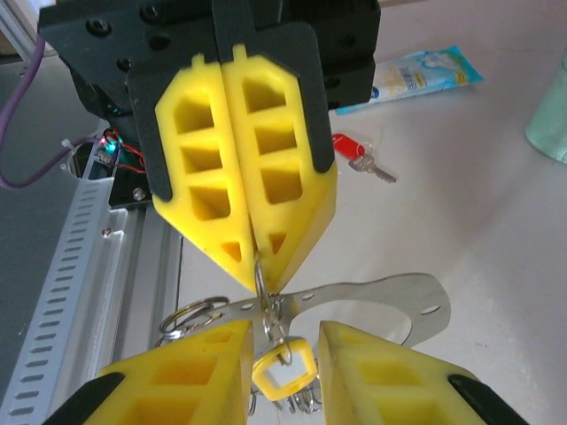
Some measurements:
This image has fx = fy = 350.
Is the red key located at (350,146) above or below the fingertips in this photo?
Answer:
The red key located at (350,146) appears above the fingertips in the photo.
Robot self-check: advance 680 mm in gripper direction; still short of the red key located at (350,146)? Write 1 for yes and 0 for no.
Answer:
0
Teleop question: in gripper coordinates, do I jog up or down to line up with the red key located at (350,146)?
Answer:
You'd move down.
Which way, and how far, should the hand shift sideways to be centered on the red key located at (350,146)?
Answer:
Best guess: 0.071 m to the right.
